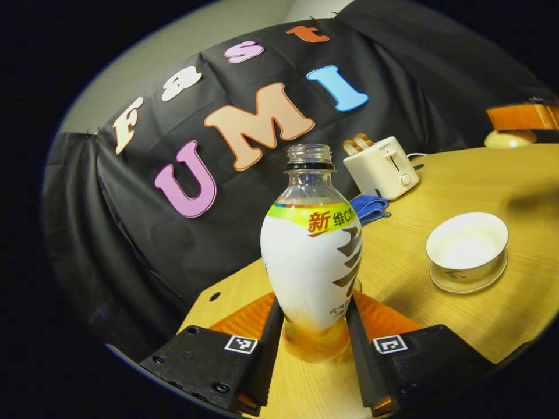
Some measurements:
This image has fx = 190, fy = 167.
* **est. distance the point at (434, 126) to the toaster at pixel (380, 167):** 61.6 cm
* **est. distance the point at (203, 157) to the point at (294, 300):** 72.9 cm
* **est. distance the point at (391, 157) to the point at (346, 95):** 49.0 cm
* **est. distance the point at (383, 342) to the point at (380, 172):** 43.1 cm
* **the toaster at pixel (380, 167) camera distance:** 38.9 cm
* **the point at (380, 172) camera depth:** 39.4 cm
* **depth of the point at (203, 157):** 68.3 cm
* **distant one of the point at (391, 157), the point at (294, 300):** the point at (391, 157)
